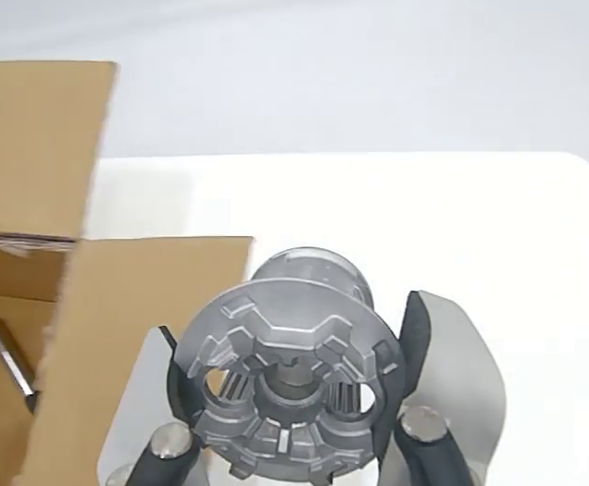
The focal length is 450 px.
Report the depth value at the metal hub at pixel x=260, y=340. I need it in cm.
Answer: 11
how far apart the spot at x=369, y=104 and the metal hub at pixel x=260, y=340
I need it in cm.
Answer: 120
Is distance camera to the spot at x=29, y=179 smaller than 45cm?
Answer: yes
how far past the spot at x=497, y=330 is the spot at x=71, y=51, depth-wise
I need it in cm.
Answer: 114
What is the depth value of the spot at x=369, y=104? I need it in cm.
Answer: 123
What distance is the spot at x=347, y=205 from the camera at? I need it in cm.
Answer: 44
Which has the larger distance to the camera, the spot at x=474, y=203 or the spot at x=350, y=370?
Answer: spot at x=474, y=203
